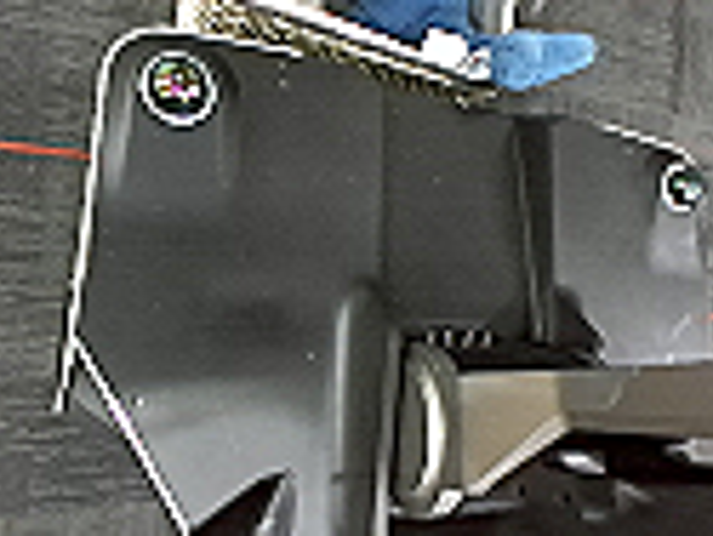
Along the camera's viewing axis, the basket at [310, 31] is 56.0cm out.
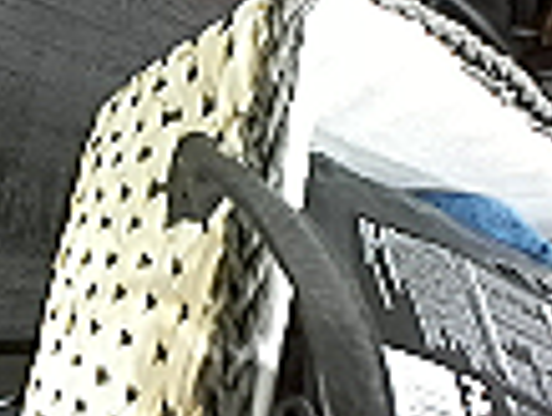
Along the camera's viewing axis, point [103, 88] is 26.8cm out.
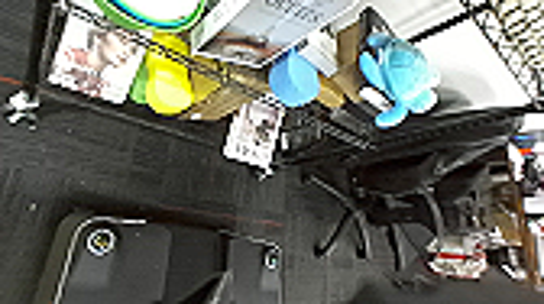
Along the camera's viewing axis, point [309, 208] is 78.0cm out.
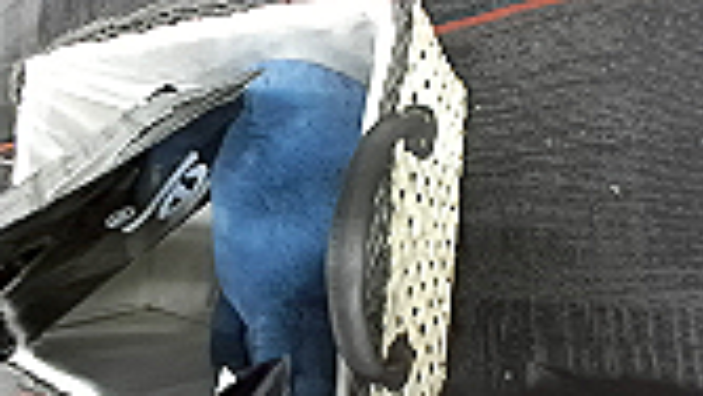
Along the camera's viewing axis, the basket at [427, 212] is 25.4cm out.
